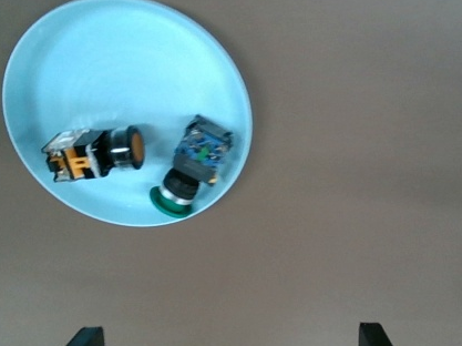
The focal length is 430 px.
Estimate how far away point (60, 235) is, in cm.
39.9
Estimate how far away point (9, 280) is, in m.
0.42
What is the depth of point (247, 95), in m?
0.32
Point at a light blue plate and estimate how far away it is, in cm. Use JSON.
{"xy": [109, 60], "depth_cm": 32.6}
